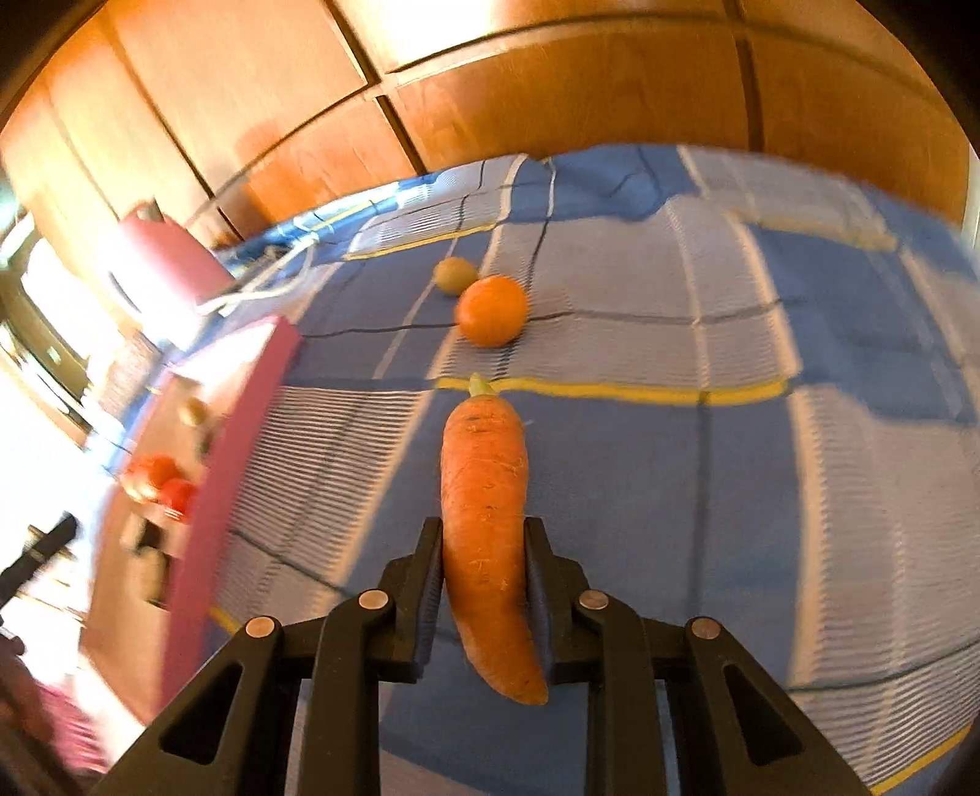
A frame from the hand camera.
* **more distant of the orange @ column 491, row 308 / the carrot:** The orange
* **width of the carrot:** 2.3 cm
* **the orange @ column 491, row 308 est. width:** 3.7 cm
